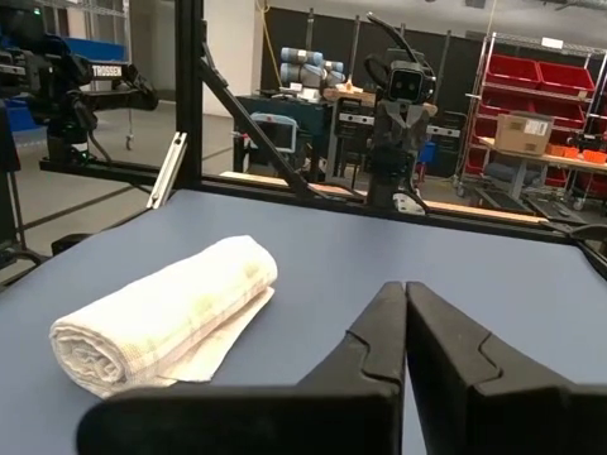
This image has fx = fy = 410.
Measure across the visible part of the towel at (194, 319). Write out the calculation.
Actual span: about 17.9 cm
Edges: (71, 378), (270, 284)
Span in pixels = sqrt((270 - 71)^2 + (378 - 284)^2) = 220 px
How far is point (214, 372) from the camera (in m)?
0.325
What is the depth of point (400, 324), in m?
0.081
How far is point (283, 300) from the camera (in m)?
0.447
